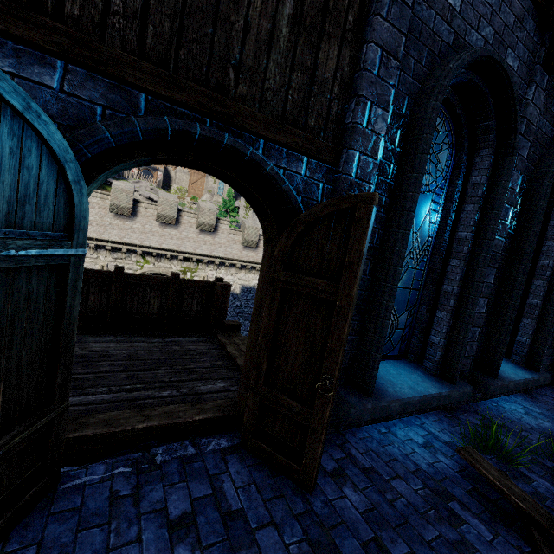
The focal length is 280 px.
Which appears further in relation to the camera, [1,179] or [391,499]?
[391,499]

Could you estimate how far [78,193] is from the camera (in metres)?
1.80

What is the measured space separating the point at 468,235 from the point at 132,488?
4.81 meters

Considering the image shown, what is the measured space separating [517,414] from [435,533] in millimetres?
3875

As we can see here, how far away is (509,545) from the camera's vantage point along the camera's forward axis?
7.66 feet

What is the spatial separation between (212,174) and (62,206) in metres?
1.25

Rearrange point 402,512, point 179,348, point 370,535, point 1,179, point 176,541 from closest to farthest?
point 1,179 → point 176,541 → point 370,535 → point 402,512 → point 179,348

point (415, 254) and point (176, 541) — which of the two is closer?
point (176, 541)

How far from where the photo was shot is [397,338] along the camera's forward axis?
4293 mm

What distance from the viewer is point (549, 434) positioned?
14.3 ft

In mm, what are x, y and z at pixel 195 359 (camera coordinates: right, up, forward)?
(-1376, -1391, 4660)

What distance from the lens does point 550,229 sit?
544cm

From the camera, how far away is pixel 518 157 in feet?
13.5

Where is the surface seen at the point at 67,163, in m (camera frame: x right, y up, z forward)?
(-1.26, 0.69, 1.67)

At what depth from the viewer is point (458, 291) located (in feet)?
13.2

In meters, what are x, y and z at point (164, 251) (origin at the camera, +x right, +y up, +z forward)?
(-8.81, 1.99, 21.61)

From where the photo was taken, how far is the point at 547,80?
4098 millimetres

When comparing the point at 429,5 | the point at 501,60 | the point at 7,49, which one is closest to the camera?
the point at 7,49

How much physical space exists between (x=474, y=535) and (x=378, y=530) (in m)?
0.88

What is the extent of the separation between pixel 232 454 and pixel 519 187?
5.46 metres

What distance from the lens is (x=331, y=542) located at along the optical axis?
6.87 feet

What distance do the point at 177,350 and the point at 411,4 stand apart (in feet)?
17.9

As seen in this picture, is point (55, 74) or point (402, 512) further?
point (402, 512)
